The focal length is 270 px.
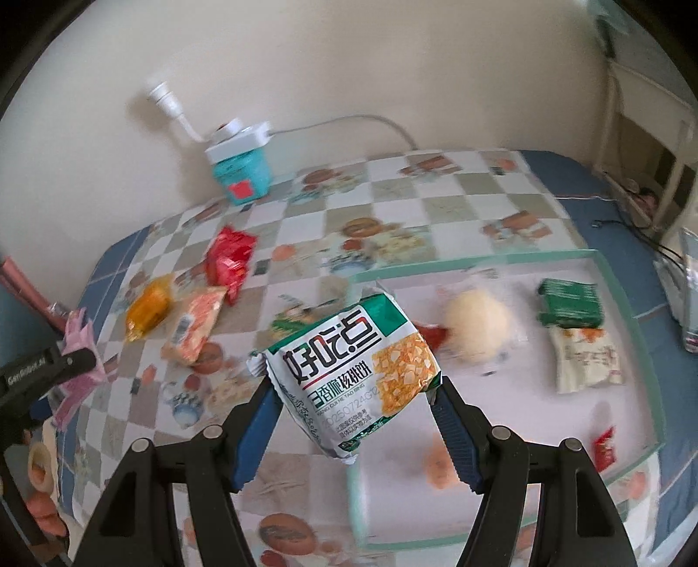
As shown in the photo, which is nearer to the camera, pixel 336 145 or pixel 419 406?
pixel 419 406

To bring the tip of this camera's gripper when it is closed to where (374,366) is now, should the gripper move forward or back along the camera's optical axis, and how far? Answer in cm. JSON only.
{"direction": "back", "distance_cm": 2.6}

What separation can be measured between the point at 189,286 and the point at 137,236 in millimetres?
377

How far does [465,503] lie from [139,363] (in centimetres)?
40.4

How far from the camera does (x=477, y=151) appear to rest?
1.247ft

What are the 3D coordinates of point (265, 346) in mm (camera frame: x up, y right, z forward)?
(-40, -88, 256)

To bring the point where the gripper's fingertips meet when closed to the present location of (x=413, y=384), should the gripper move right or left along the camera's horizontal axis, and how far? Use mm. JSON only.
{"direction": "right", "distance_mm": 22}

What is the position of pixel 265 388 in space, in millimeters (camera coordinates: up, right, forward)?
(-31, -33, 94)

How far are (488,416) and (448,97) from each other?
1.550ft

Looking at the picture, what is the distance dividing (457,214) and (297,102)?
0.315 metres

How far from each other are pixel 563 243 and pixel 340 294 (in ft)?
0.941

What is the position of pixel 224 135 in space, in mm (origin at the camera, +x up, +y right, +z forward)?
(274, -207, 327)

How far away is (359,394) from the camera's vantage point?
99mm

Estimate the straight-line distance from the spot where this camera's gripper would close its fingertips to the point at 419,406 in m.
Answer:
0.095

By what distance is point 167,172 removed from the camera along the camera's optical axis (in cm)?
40.9

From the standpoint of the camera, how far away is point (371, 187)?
0.373 meters

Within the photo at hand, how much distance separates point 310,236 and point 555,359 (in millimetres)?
310

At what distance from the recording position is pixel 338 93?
33.2cm

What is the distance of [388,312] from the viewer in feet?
0.363

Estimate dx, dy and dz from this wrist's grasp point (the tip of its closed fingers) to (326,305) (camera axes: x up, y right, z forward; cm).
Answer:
(3.8, -2.8, 14.0)

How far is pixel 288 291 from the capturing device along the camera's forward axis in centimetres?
29.1

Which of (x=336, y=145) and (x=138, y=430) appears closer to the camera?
(x=138, y=430)

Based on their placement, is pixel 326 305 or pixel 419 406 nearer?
pixel 419 406

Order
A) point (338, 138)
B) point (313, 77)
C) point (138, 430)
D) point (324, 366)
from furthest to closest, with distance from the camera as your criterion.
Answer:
1. point (338, 138)
2. point (313, 77)
3. point (138, 430)
4. point (324, 366)

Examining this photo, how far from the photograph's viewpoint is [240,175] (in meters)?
0.374

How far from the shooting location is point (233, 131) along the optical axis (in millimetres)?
328

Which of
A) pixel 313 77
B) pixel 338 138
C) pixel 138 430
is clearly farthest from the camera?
pixel 338 138
